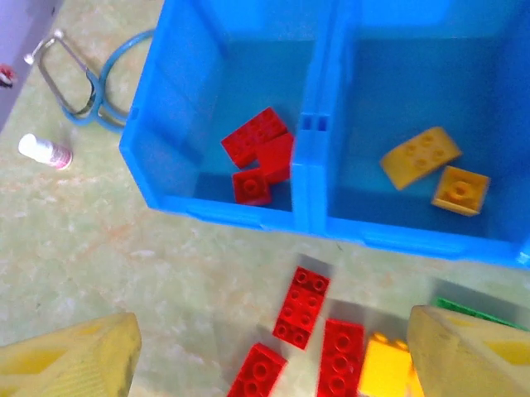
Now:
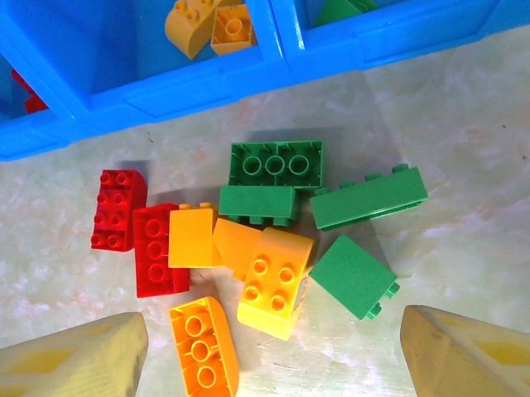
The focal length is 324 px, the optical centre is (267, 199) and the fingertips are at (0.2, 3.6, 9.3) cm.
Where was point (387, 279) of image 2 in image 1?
out of view
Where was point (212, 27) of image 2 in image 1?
[438, 181]
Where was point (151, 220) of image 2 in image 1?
[341, 334]
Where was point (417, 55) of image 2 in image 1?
out of view
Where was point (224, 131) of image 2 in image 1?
[415, 269]
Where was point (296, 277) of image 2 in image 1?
out of view
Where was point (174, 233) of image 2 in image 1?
[371, 364]
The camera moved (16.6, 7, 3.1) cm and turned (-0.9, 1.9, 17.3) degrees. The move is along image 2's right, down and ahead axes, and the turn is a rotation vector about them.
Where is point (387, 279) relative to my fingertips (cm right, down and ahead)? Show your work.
Same point in image 1: out of view, so can't triangulate
Depth by eye ≈ 17.5 cm
Right of the camera = (x − centre x) × depth ÷ focal length = (387 − 267) × 17.5 ÷ 324 = 6.5 cm
Down from the camera = (y − centre y) × depth ÷ focal length = (279 − 199) × 17.5 ÷ 324 = 4.3 cm
Offset = (right, down, depth) − fingertips = (6.5, 4.3, 17.5) − (0.2, 3.6, 9.3) = (6.3, 0.7, 8.2) cm
Between the fingers? no
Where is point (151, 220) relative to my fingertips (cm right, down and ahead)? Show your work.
Same point in image 1: (341, 334)
Lens distortion: small
Corrected for the turn = (341, 334) rotated by (0.9, -1.9, -17.3) degrees = (365, 301)
Disparity in x = 365 − 151 = 214 px
Pixels from centre = 365 − 267 = 98 px
Depth = (focal length × move right − pixels from centre × move ahead) ÷ disparity = (324 × 16.6 − 98 × 3.1) ÷ 214 = (5378.4 − 303.8) ÷ 214 = 5074.6 ÷ 214 = 23.7 cm
Right of the camera = (x − centre x) × depth ÷ focal length = (151 − 267) × 23.7 ÷ 324 = -8.5 cm
Down from the camera = (y − centre y) × depth ÷ focal length = (220 − 199) × 23.7 ÷ 324 = 1.5 cm
Offset = (right, down, depth) − fingertips = (-8.5, 1.5, 23.7) − (0.2, 3.6, 9.3) = (-8.7, -2.1, 14.4) cm
Between the fingers? no
